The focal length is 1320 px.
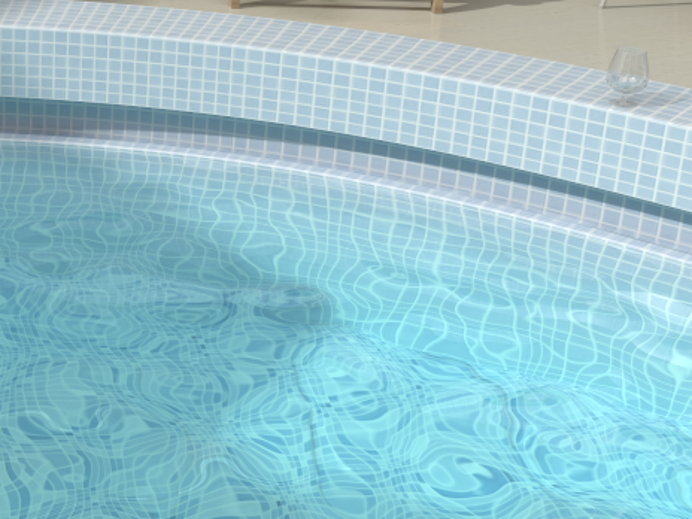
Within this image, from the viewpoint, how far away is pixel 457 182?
3623 mm

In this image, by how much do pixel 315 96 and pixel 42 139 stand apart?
0.79 meters

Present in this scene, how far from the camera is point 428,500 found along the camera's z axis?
7.38 feet

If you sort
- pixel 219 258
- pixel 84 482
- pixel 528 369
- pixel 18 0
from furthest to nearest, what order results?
pixel 18 0, pixel 219 258, pixel 528 369, pixel 84 482

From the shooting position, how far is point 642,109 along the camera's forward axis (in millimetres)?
3294

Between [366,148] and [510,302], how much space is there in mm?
841

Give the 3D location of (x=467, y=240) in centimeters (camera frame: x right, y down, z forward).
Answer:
(30, -5, 331)

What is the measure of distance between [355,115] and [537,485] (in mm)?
1465

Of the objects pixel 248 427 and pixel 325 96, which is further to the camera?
pixel 325 96

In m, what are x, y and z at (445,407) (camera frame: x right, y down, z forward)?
(0.18, 0.28, 2.54)

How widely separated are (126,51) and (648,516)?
1960 mm

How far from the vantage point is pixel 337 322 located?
282cm

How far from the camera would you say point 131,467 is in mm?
2237

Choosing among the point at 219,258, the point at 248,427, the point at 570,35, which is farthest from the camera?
the point at 570,35

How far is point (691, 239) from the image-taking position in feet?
11.1

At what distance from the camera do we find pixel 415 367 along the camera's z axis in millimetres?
2672

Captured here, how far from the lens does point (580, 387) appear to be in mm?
2671

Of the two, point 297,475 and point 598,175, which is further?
point 598,175

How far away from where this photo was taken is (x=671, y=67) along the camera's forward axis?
403 cm

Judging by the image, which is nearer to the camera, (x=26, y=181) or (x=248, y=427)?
(x=248, y=427)

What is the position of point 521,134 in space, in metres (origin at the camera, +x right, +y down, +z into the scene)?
(0.44, -0.32, 3.40)

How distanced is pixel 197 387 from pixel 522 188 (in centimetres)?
135

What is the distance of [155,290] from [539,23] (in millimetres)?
2070
